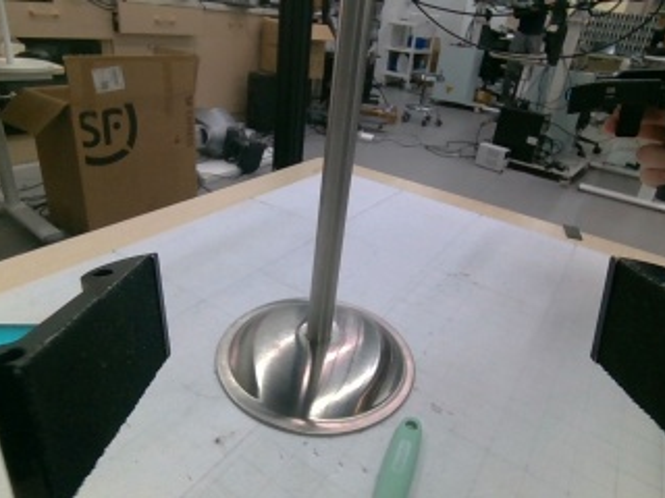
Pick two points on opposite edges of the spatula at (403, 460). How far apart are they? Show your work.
Actual size ≈ 1.9 cm
Edge pixels: (385, 455), (417, 464)
Size in the image = √((417 - 385)² + (464 - 455)²) = 33 px
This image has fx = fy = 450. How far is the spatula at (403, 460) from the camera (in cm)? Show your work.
Distance = focal length · actual size / size in the image = 450 · 1.9 / 33 = 25.9 cm
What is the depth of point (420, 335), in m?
0.383
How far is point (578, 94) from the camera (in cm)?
38.1
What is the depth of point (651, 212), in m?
2.701
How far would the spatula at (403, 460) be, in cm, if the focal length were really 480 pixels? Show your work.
Distance = focal length · actual size / size in the image = 480 · 1.9 / 33 = 27.6 cm
